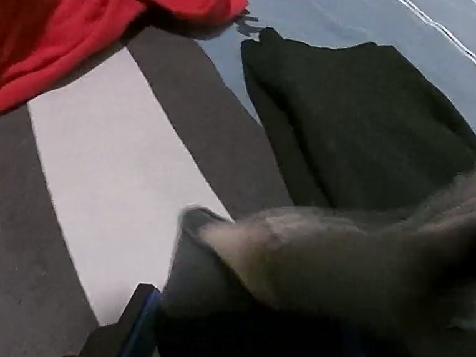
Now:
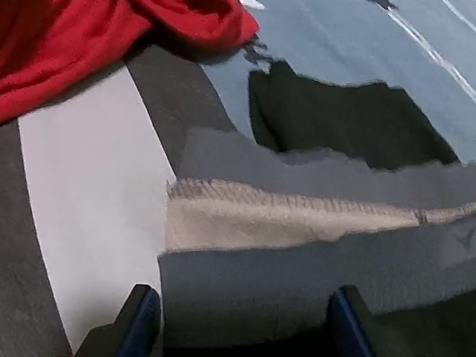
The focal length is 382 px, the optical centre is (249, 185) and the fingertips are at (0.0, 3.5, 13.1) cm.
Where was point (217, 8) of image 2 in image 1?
out of view
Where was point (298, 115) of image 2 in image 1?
[293, 78]
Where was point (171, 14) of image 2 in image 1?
out of view
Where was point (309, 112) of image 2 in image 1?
[303, 75]
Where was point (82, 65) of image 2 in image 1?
[83, 48]
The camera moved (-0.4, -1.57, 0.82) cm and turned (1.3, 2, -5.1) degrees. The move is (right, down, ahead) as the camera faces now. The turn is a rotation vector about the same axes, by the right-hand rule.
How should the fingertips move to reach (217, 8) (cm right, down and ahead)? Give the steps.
In image 1: out of view, so can't triangulate
Depth ≈ 20.7 cm
Right of the camera ≈ -1.9 cm
Down from the camera ≈ -10.4 cm
Offset = (right, down, depth) - fingertips = (-1.9, -10.4, 20.7) - (0.0, 3.5, 13.1) = (-1.9, -13.9, 7.6) cm
Would closing now pinch that exact spot? no
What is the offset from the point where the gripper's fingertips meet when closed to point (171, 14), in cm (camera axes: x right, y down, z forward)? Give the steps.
In image 1: out of view, so can't triangulate
Depth ≈ 19.0 cm
Right of the camera ≈ -4.2 cm
Down from the camera ≈ -9.3 cm
Offset = (right, down, depth) - fingertips = (-4.2, -9.3, 19.0) - (0.0, 3.5, 13.1) = (-4.2, -12.8, 5.9) cm
Would closing now pinch that exact spot? no
